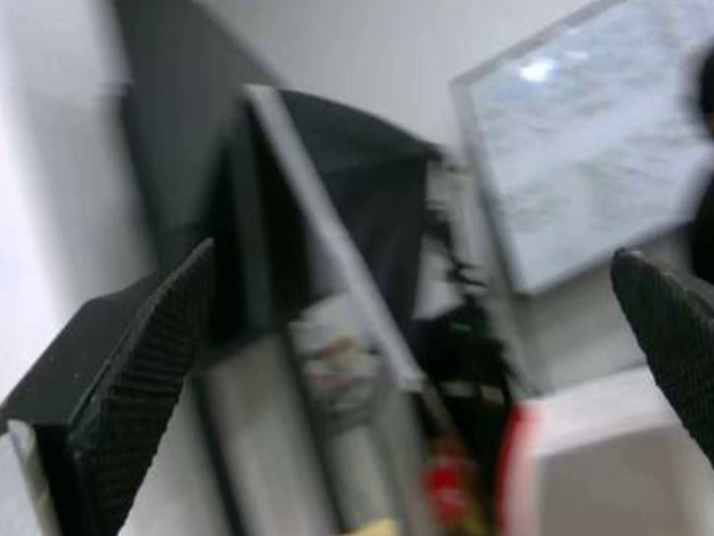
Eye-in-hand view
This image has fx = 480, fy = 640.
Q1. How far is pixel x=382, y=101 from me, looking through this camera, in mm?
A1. Roughly 2560 mm.

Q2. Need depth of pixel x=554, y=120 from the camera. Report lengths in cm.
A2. Roughly 226.8 cm.

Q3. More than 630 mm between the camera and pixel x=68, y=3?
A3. Yes.

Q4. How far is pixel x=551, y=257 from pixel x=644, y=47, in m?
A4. Roughly 0.857 m.

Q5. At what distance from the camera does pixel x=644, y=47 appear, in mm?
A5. Roughly 2155 mm.

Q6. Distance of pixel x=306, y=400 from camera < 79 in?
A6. Yes.

